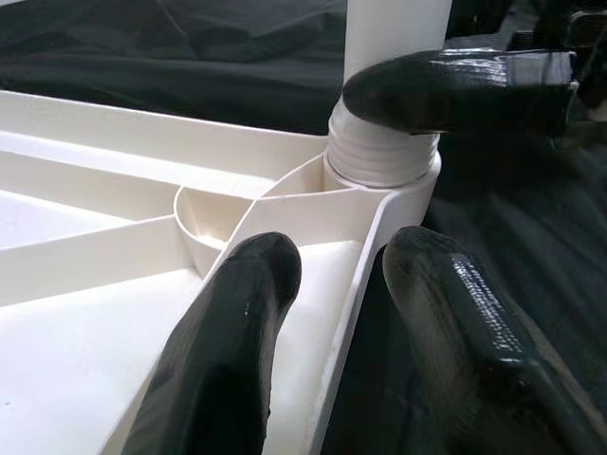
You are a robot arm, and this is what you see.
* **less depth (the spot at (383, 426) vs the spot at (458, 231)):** The spot at (383, 426).
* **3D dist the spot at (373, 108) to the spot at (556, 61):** 53 mm.
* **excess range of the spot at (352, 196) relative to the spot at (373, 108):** 32 mm.
